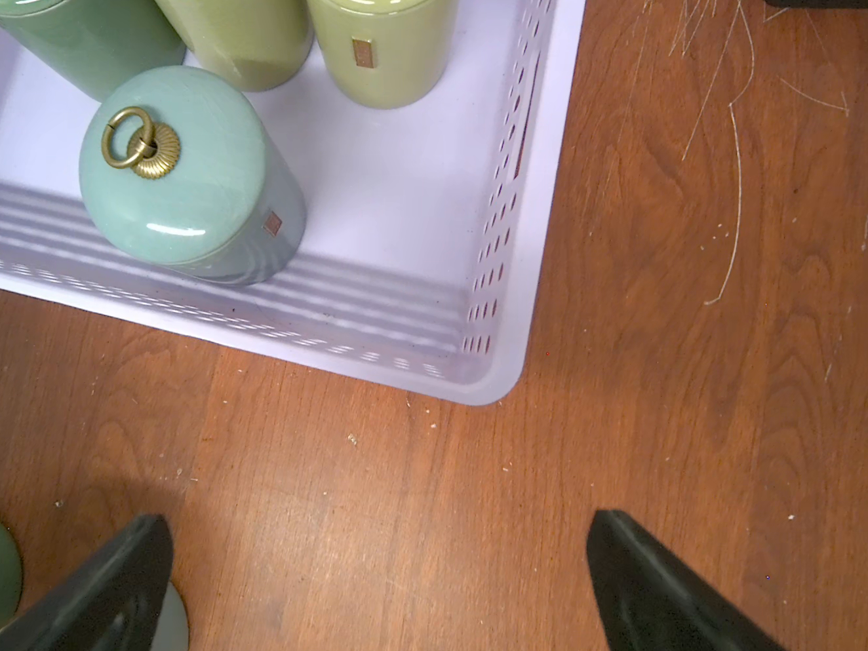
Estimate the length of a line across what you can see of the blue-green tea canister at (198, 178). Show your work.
Real size: about 7.4 cm
Edges: (104, 235), (269, 137)
Size in the image = sqrt((269 - 104)^2 + (235 - 137)^2) = 192 px
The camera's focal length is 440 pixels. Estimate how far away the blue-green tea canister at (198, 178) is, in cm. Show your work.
Depth = focal length * real size / size in the image = 440 * 7.4 / 192 = 17.0 cm
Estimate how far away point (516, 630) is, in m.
0.234
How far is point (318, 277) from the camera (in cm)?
25.9
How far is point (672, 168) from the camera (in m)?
0.258
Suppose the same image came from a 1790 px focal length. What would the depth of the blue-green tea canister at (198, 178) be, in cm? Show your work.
Depth = focal length * real size / size in the image = 1790 * 7.4 / 192 = 69.0 cm
